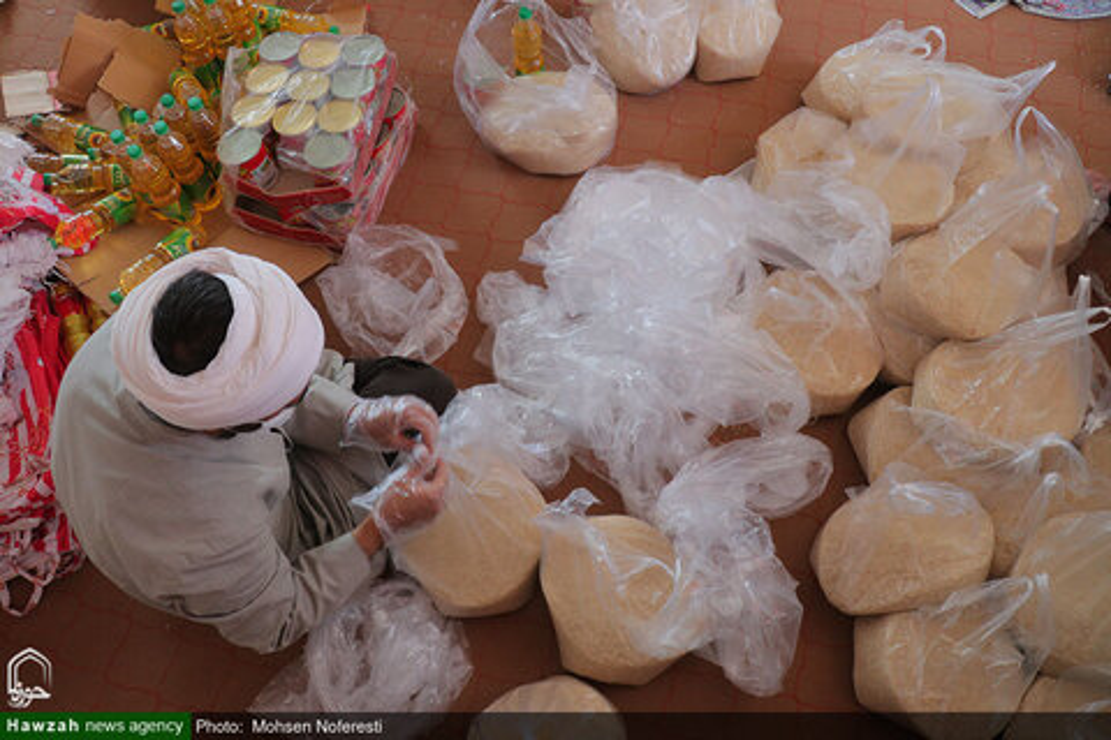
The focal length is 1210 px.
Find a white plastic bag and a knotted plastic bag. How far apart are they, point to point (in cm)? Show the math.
White plastic bag: pixel (376, 657), depth ≈ 194.4 cm
Knotted plastic bag: pixel (484, 505), depth ≈ 194.5 cm
Offset across the image ≈ 30.1 cm
Depth offset = 194.5 - 194.4 = 0.1 cm
Total distance = √(offset across the image² + depth offset²) = √(30.1² + 0.1²) = 30.1 cm
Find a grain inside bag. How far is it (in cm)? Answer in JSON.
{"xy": [605, 590], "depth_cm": 188.4}
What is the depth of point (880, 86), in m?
2.399
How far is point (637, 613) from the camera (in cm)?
188.7
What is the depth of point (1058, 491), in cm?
195.5
